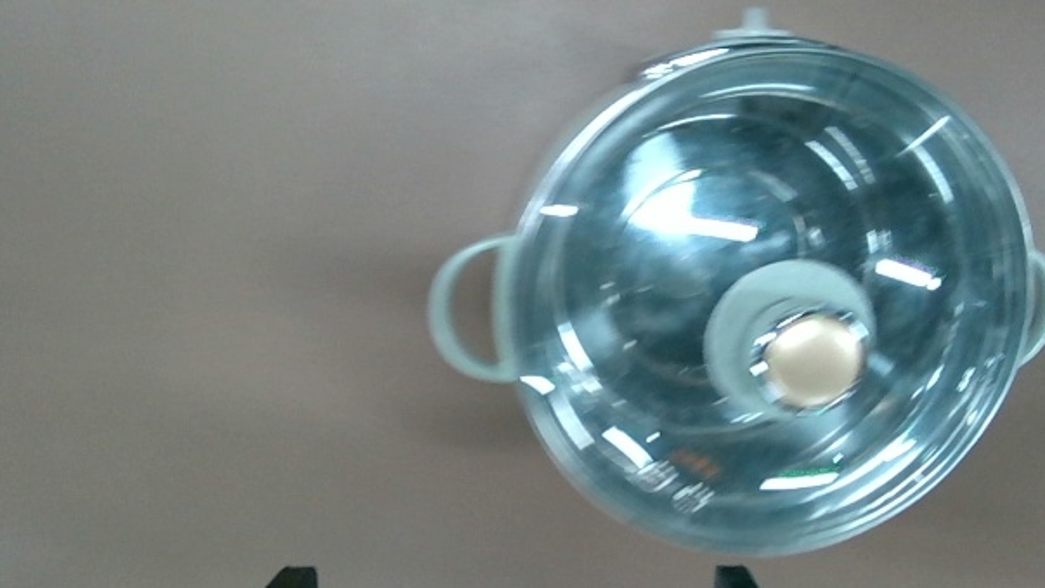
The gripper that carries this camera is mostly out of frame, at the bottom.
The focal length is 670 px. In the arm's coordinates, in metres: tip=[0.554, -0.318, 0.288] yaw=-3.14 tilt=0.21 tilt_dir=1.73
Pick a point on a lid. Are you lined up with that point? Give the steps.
Lid: pixel (794, 370)
Where the gripper would land: (526, 359)
Error right in the picture ≈ 0.105 m
Error up in the picture ≈ 0.014 m
Picture right, in the arm's axes = (cos(yaw), sin(yaw)) = (cos(-3.14), sin(-3.14)) = (-1.000, -0.002)
Picture up, in the arm's axes = (-sin(yaw), cos(yaw)) = (0.002, -1.000)
Move = error right × picture right + error up × picture up = 0.105 × (-1.000, -0.002) + 0.014 × (0.002, -1.000) = (-0.105, -0.014) m
Goal = tip + move = (0.554, -0.318) + (-0.105, -0.014) = (0.449, -0.332) m
Length of the move = √((-0.105)² + (-0.014)²) = 0.106 m
Lined up (within 0.02 m)? 0.106 ≥ 0.02, so no
